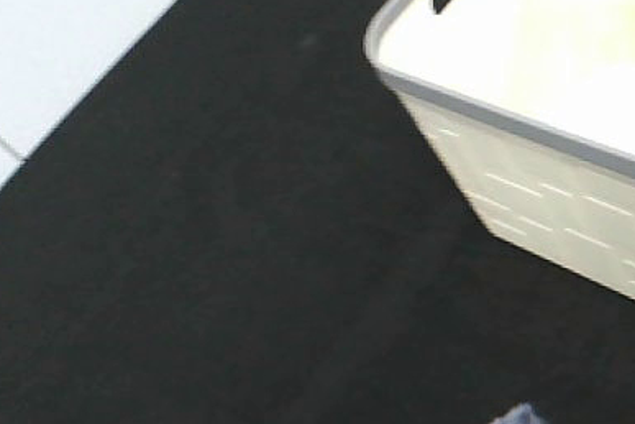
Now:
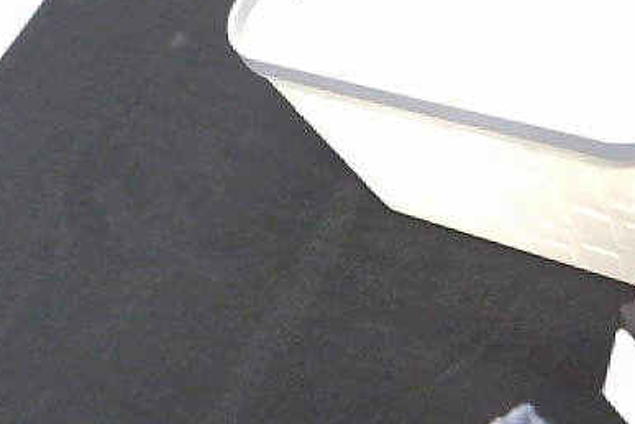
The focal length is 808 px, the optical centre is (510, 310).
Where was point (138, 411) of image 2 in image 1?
[216, 402]
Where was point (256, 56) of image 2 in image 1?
[389, 70]
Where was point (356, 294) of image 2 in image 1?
[446, 316]
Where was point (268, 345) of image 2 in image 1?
[351, 355]
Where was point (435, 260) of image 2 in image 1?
[531, 293]
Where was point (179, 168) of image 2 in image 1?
[290, 167]
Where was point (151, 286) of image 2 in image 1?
[247, 279]
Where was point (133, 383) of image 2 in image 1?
[216, 373]
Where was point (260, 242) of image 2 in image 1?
[358, 250]
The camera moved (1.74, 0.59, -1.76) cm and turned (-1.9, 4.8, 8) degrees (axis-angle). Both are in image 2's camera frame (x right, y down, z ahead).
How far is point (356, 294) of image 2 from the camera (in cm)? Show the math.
Match in image 1: (446, 316)
Lens distortion: small
Corrected for the turn = (446, 316) rotated by (1.9, -4.8, -8) degrees = (377, 303)
Disparity in x = 377 - 356 = 21 px
Pixels from centre = 377 - 510 = -133 px
Depth = (focal length × move right - pixels from centre × move ahead) / disparity = (808 × 1.74 - (-133) × (-1.76)) / 21 = (1405.92 - 234.08) / 21 = 1171.84 / 21 = 55.8 cm
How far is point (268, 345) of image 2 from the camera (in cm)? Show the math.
Match in image 1: (351, 355)
Lens distortion: small
Corrected for the turn = (351, 355) rotated by (1.9, -4.8, -8) degrees = (286, 356)
Disparity in x = 286 - 268 = 18 px
Pixels from centre = 286 - 510 = -224 px
Depth = (focal length × move right - pixels from centre × move ahead) / disparity = (808 × 1.74 - (-224) × (-1.76)) / 18 = (1405.92 - 394.24) / 18 = 1011.68 / 18 = 56.2 cm
